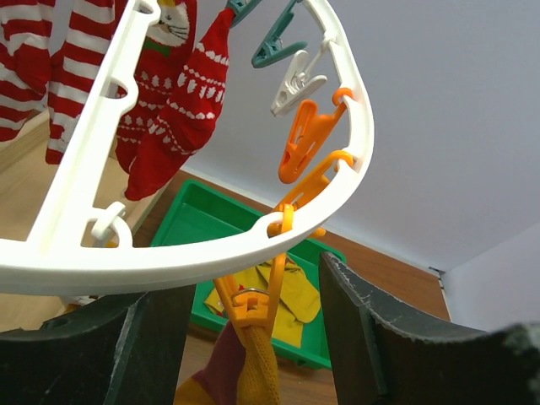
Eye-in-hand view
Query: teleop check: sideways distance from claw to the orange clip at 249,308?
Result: Left by 0.4 cm
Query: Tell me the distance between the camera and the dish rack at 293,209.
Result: Not in view
